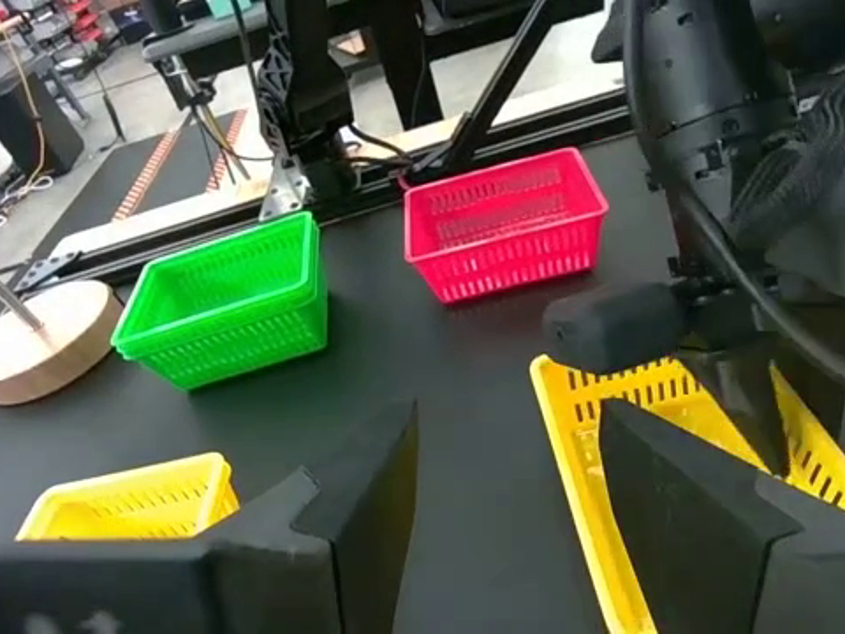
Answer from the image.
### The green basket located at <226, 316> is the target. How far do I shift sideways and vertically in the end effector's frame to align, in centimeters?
left: 17.9 and down: 8.0

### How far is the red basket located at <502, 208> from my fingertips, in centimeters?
42.2

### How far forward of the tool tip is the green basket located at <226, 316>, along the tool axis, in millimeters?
290

